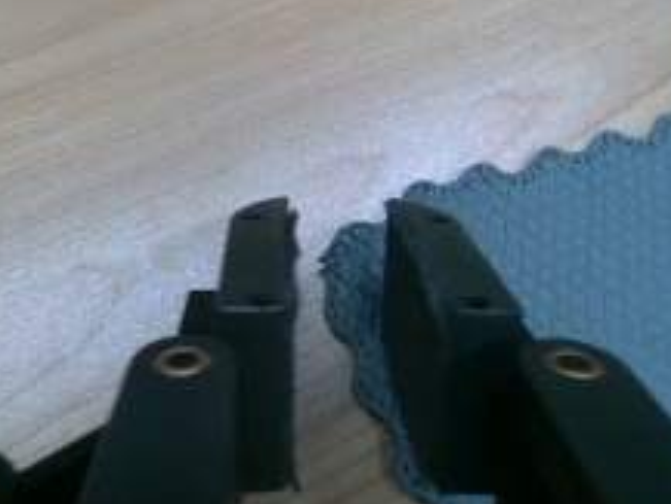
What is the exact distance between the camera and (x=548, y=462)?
0.063 metres

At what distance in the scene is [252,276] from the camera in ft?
0.262

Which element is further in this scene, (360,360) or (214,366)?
(360,360)

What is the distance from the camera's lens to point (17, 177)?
0.380 ft

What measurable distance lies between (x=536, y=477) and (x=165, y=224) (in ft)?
0.243

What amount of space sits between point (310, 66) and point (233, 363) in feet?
0.259

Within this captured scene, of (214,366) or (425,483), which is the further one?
(425,483)

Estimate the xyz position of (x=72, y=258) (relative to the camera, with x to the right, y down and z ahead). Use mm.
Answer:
(-45, 1, 112)

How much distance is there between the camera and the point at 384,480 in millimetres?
106

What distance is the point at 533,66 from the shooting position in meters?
0.138

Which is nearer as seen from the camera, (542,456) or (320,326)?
(542,456)

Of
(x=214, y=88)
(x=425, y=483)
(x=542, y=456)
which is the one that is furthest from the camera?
(x=214, y=88)

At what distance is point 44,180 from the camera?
11.6 cm

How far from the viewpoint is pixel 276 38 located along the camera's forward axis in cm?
13.3

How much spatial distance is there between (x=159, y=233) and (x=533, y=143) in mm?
72

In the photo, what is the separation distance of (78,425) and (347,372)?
4.3cm

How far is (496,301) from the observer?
0.076m

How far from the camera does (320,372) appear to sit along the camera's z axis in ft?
0.355

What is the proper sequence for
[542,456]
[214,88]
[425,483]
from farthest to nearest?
1. [214,88]
2. [425,483]
3. [542,456]

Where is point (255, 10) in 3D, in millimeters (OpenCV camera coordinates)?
(-17, -50, 135)

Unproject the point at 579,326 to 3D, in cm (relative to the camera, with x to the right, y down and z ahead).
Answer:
(4.1, 1.2, 11.8)

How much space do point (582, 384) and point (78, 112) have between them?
9.8 cm

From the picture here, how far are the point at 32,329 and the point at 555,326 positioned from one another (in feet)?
0.286
